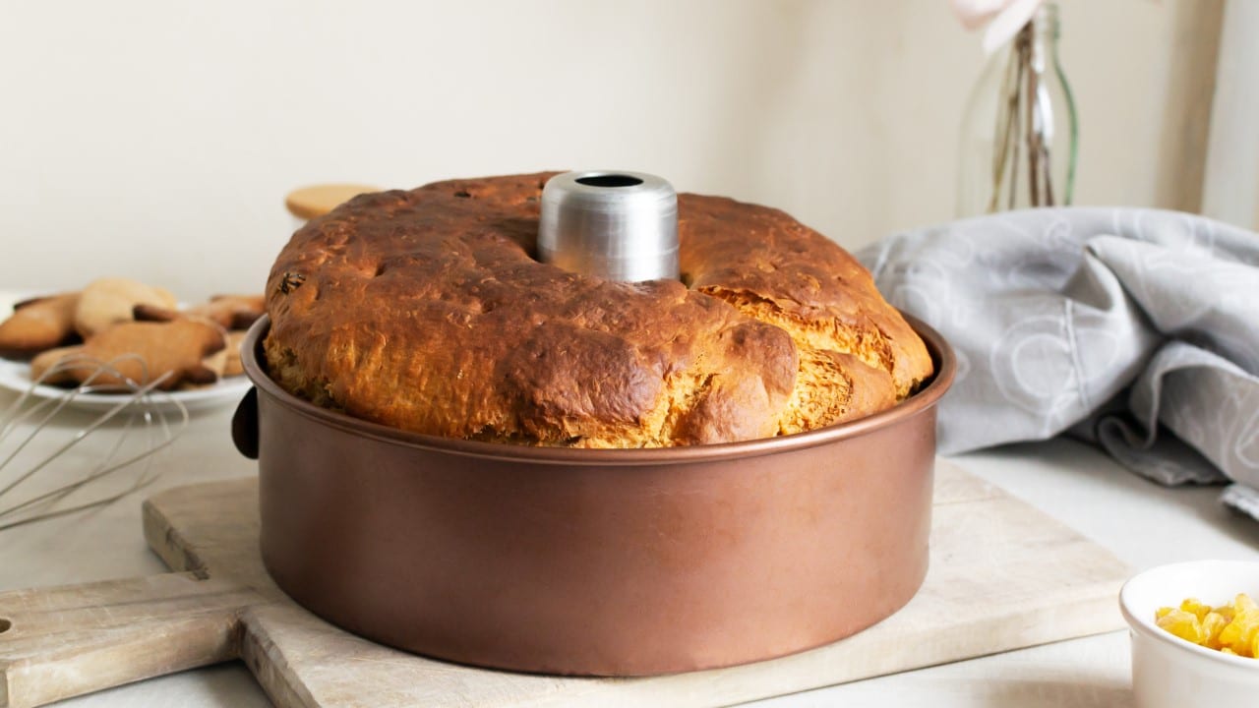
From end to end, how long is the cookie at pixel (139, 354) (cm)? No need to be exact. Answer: 10 centimeters.
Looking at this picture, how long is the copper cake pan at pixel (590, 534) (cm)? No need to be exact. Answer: Somewhere around 24 centimeters.
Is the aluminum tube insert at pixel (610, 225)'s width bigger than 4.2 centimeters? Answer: yes
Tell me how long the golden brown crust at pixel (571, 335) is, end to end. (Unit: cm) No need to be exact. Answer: About 24 centimeters.
